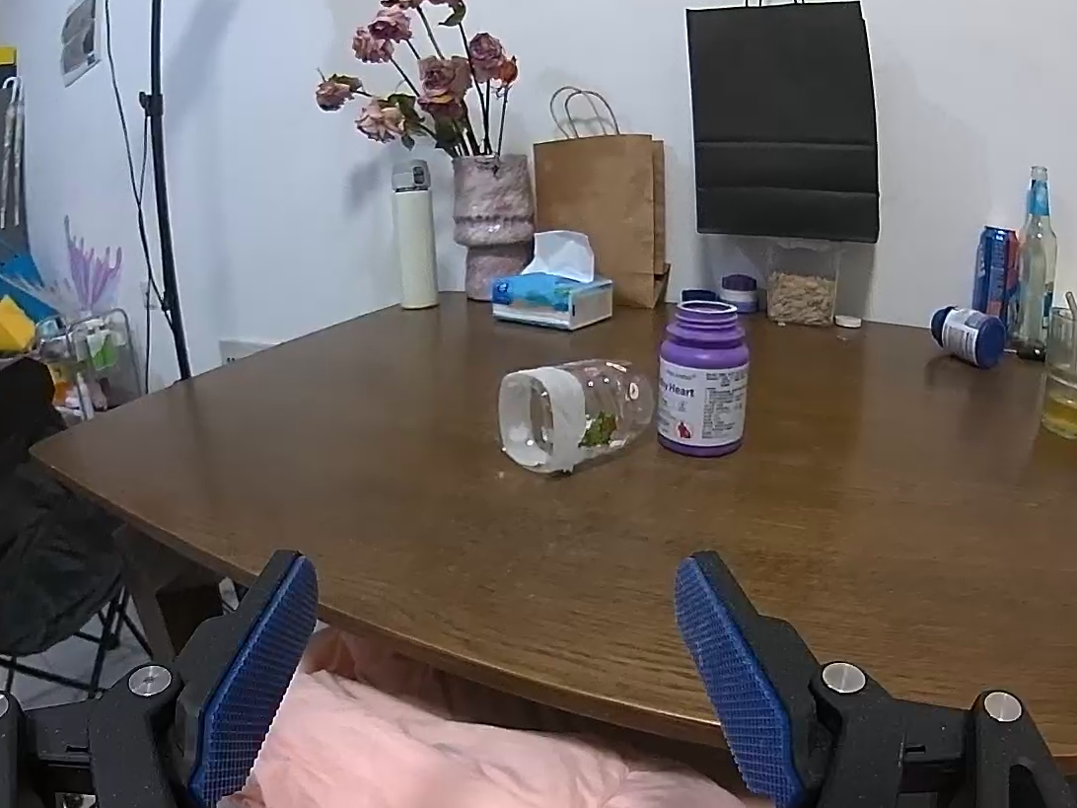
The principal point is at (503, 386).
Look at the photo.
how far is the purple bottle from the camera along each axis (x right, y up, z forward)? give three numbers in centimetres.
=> [13.6, 3.1, 37.9]
